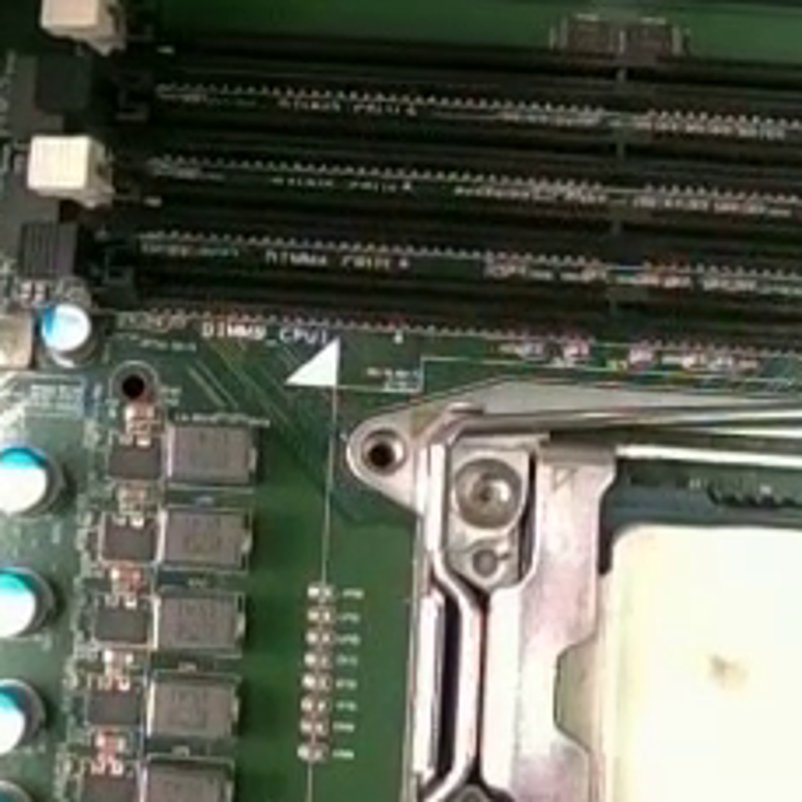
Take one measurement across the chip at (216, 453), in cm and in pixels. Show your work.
True size ≈ 1.1 cm
Opposite edges: (166, 453), (253, 453)
Apparent size = 253 − 166 = 87 px
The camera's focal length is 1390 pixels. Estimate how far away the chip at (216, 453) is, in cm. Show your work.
Depth = focal length × true size ÷ apparent size = 1390 × 1.1 ÷ 87 = 17.6 cm
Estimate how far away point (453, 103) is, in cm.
18.0
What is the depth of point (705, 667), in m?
0.163
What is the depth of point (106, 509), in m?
0.175
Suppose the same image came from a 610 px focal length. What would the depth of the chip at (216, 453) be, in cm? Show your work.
Depth = focal length × true size ÷ apparent size = 610 × 1.1 ÷ 87 = 7.7 cm
